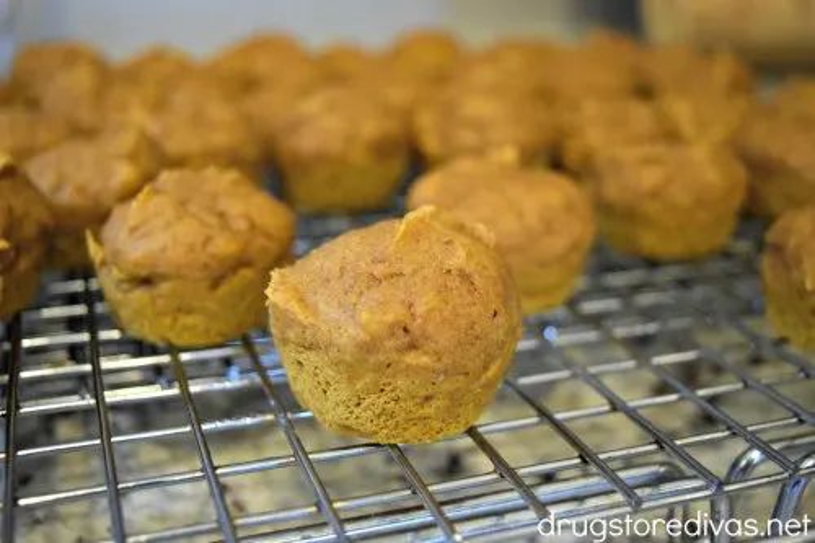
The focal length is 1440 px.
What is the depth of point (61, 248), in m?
0.347
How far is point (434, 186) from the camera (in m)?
0.354
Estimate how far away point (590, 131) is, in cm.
40.2
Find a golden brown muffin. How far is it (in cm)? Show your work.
Pixel: (396, 328)
Opposite edges: (282, 361), (514, 295)
Apparent span = sqrt((514 - 282)^2 + (361 - 295)^2) = 241 px
Real span ≈ 4.7 cm
Depth = focal length * real span / apparent span = 1440 * 4.7 / 241 = 28.1 cm
